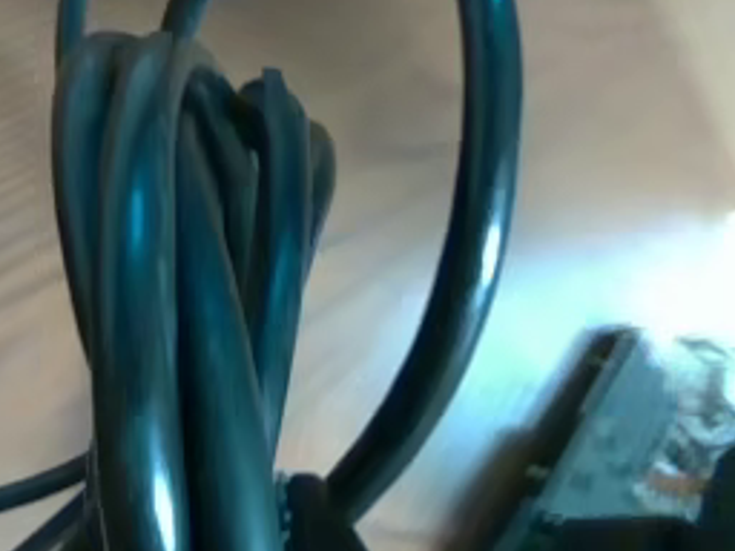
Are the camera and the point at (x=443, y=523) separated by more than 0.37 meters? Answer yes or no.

yes

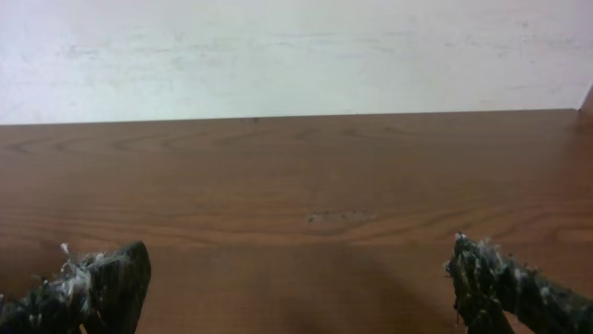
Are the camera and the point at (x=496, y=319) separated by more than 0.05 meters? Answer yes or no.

yes

